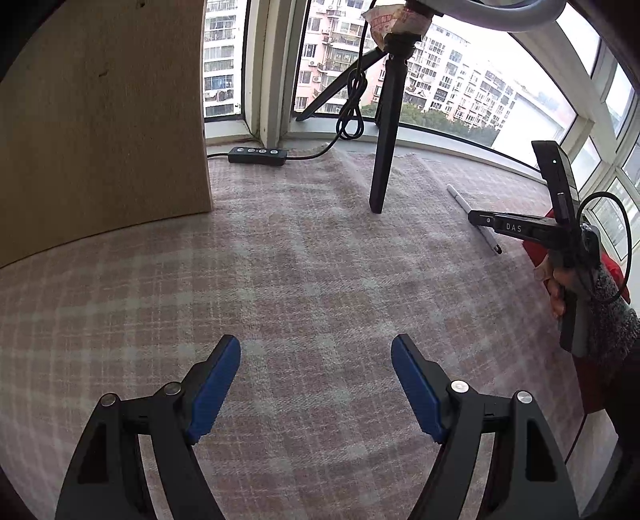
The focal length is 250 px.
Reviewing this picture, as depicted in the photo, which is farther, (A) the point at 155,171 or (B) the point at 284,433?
(A) the point at 155,171

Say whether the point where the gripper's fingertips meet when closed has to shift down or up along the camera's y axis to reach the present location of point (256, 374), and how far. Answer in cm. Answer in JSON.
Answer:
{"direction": "down", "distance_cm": 3.0}

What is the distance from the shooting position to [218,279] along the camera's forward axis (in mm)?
176

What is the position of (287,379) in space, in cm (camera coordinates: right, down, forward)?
(-1.8, 6.8, 14.5)

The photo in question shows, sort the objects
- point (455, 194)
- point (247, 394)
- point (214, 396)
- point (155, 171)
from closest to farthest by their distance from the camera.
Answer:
point (214, 396) → point (247, 394) → point (155, 171) → point (455, 194)

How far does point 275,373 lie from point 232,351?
2.09 inches

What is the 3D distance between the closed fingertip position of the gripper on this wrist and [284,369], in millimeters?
39

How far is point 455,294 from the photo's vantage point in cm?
20.2

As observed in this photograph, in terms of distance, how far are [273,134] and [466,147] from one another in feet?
1.294

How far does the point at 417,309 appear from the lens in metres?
0.187

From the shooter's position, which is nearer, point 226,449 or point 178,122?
point 226,449

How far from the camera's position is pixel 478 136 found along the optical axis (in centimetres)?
39.6

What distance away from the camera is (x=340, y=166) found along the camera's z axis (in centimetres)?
27.2

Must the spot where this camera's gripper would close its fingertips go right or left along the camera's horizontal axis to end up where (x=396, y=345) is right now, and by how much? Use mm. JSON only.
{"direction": "right", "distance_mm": 38}

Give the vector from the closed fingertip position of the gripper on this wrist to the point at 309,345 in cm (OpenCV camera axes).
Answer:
(-0.4, 1.5, 3.0)

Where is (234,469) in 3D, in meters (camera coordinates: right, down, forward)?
(-0.050, 0.120, 0.107)

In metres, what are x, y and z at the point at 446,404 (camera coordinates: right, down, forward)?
(0.043, 0.044, 0.065)

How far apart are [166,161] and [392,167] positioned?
0.270 metres

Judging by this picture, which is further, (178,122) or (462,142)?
(462,142)

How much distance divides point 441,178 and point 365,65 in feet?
0.682

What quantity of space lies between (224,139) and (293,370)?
11.15 inches

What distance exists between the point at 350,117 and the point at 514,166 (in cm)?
55.1

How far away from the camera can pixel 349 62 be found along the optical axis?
0.252 m

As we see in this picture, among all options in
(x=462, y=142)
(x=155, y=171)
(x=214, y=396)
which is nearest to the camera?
(x=214, y=396)

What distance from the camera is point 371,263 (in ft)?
0.676

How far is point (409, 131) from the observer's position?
1.153 feet

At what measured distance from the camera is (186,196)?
19.1 cm
